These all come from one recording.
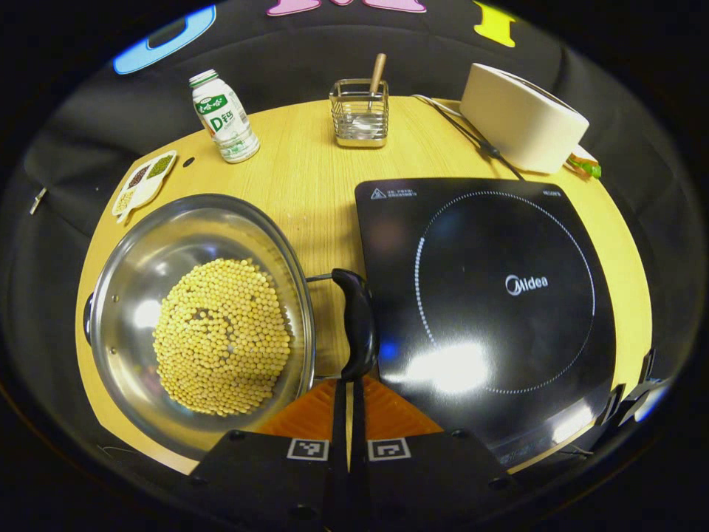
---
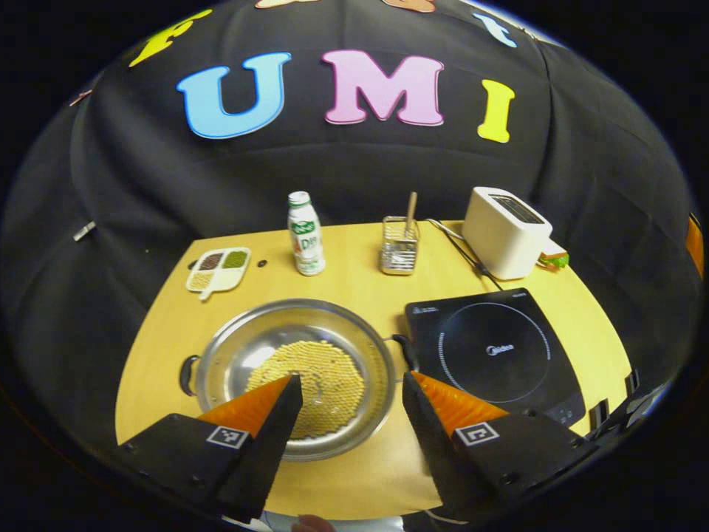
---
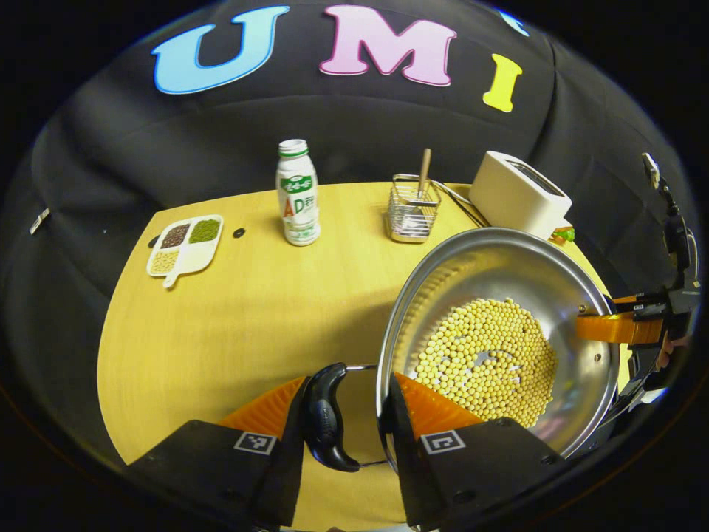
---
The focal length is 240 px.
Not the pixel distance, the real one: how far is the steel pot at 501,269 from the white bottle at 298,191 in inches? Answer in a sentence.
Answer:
distance from the steel pot at 501,269 to the white bottle at 298,191 is roughly 11.1 inches
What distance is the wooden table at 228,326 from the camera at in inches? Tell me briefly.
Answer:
The depth of the wooden table at 228,326 is 11.4 inches.
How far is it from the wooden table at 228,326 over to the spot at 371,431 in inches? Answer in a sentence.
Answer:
The wooden table at 228,326 and the spot at 371,431 sit about 9.7 inches from each other.
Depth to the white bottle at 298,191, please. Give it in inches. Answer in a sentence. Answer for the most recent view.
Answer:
The distance from the camera to the white bottle at 298,191 is 12.4 inches.
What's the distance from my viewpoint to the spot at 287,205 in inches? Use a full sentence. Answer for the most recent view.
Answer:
The camera's distance to the spot at 287,205 comes out to 13.2 inches.
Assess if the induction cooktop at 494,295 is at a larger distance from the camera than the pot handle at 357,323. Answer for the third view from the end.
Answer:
yes
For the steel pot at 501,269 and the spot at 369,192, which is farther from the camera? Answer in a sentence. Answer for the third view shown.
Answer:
Comparing the steel pot at 501,269 with the spot at 369,192, the object at greater depth is the spot at 369,192.
